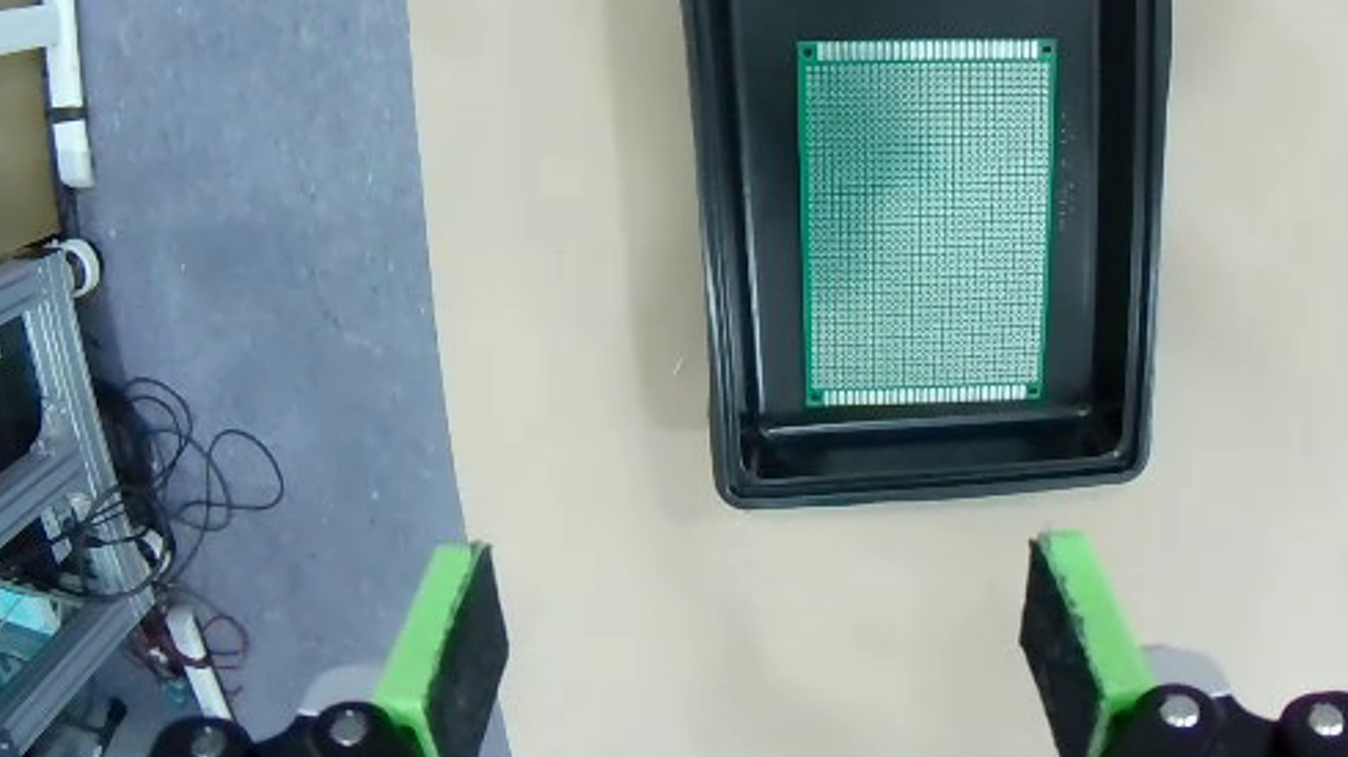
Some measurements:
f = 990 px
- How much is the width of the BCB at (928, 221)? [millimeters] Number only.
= 80
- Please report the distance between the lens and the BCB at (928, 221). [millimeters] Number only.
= 309
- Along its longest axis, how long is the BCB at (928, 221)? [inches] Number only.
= 4.7
